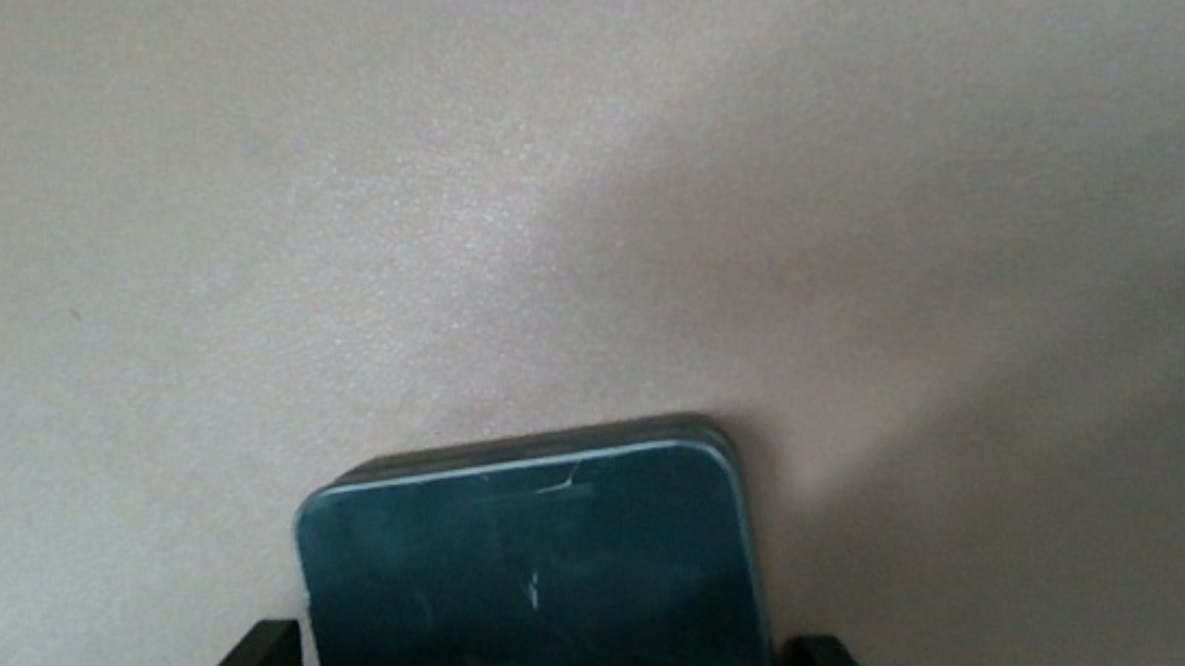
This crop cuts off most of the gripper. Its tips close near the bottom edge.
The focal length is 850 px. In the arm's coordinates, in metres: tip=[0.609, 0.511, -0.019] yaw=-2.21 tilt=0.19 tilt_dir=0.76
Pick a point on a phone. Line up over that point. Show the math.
Phone: at (542, 643)
Going straight down, the gripper lands at: (556, 647)
Error right in the image ~ 0.006 m
Error up in the image ~ 0.014 m
Image right, in the arm's axes = (cos(yaw), sin(yaw)) = (cos(-2.21), sin(-2.21)) = (-0.597, -0.803)
Image up, in the arm's axes = (-sin(yaw), cos(yaw)) = (0.803, -0.597)
Move = error right * image right + error up * image up = 0.006 * (-0.597, -0.803) + 0.014 * (0.803, -0.597) = (0.008, -0.013) m
Goal = tip + move = (0.609, 0.511) + (0.008, -0.013) = (0.617, 0.498) m
Length of the move = sqrt(0.008**2 + (-0.013)**2) = 0.015 m
Lined up before moving (within 0.02 m)? 0.015 < 0.02, so yes
